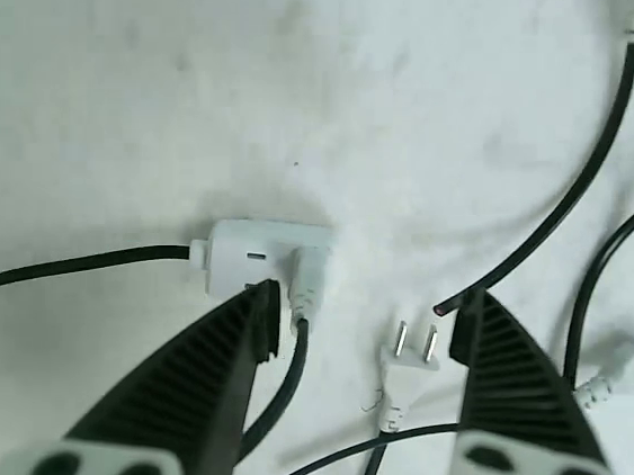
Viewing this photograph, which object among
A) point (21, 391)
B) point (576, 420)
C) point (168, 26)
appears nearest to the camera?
point (576, 420)

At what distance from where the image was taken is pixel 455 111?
0.179 metres

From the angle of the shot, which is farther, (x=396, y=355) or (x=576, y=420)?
(x=396, y=355)

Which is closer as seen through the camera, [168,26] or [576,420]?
[576,420]

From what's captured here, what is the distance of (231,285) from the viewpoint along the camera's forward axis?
0.191 metres

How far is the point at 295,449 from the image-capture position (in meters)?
0.227

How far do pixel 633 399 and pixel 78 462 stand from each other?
224 mm

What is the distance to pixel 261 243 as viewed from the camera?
0.612 ft

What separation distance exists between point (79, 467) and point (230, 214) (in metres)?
0.127

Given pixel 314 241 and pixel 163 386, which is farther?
pixel 314 241

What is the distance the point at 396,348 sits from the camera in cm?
20.8

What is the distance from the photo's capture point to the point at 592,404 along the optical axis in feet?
0.677

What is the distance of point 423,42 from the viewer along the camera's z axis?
171 mm

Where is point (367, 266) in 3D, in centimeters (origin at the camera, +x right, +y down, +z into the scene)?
(2.0, 1.1, 19.9)

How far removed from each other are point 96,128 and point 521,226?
16.1 cm

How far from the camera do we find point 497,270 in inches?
7.56

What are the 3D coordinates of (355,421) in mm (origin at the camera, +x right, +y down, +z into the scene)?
(17, 80, 222)

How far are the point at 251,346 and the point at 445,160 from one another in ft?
0.349

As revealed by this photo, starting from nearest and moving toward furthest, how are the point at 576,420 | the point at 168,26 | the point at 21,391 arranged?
the point at 576,420, the point at 168,26, the point at 21,391

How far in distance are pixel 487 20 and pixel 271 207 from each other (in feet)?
0.320

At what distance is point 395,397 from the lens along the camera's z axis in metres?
0.215

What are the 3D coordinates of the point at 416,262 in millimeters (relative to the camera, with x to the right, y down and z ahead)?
(39, 10, 198)

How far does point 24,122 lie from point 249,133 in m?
0.081
